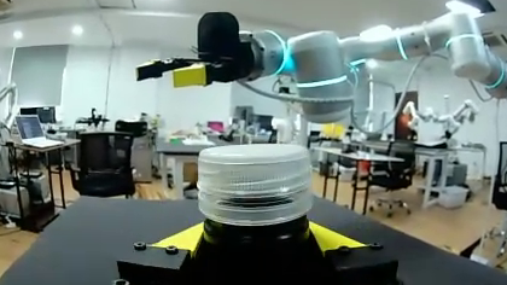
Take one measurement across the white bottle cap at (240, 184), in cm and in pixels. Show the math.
Actual size ≈ 4.1 cm
Edges: (198, 184), (310, 184)
Size in the image = 310 − 198 = 112 px
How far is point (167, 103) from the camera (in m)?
3.54
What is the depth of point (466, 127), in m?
3.63
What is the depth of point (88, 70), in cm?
312.7
